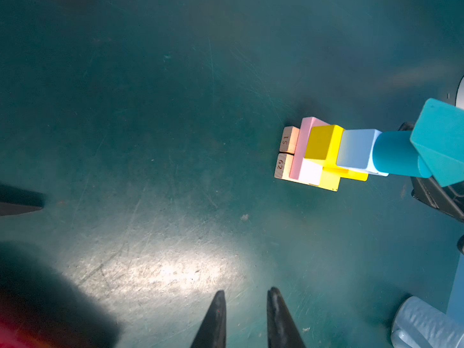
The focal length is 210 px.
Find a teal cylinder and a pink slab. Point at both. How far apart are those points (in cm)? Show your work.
Teal cylinder: at (396, 157), depth ~ 15.1 cm
Pink slab: at (311, 122), depth ~ 21.1 cm
Offset in the image plane ~ 5.6 cm
Depth offset = 21.1 - 15.1 = 6.0 cm
Total distance = sqrt(offset in the image plane**2 + depth offset**2) = sqrt(5.6**2 + 6.0**2) = 8.2 cm
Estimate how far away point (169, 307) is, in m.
0.196
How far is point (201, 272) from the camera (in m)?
0.207
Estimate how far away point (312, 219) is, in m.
0.268
